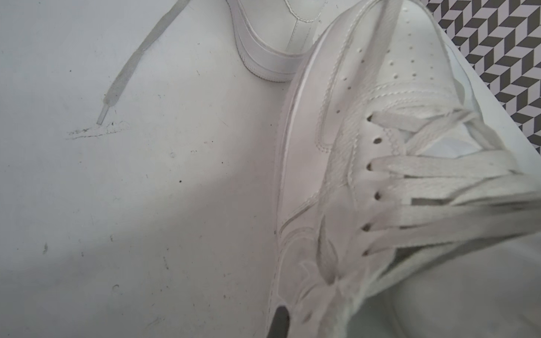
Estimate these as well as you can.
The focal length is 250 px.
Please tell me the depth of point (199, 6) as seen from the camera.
Approximately 28.2 centimeters.

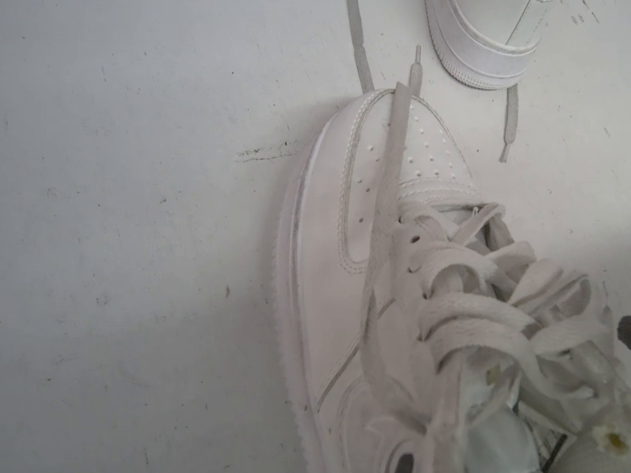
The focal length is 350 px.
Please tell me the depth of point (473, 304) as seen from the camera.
Approximately 8.5 centimeters.

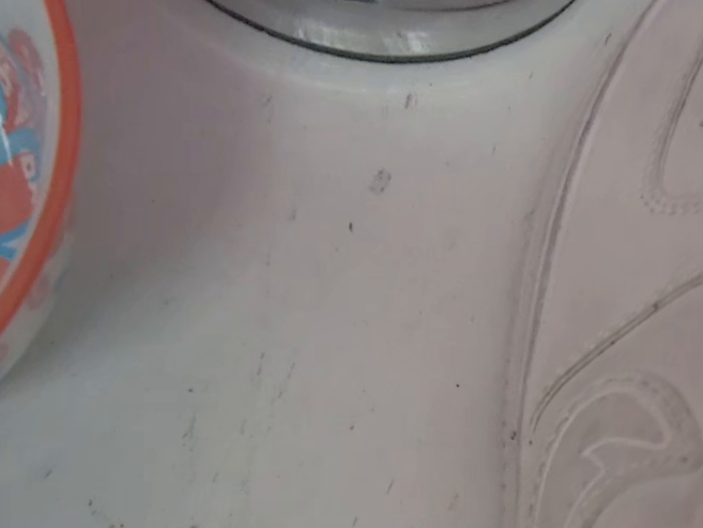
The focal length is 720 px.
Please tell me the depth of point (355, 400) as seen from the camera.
Approximately 18.2 centimeters.

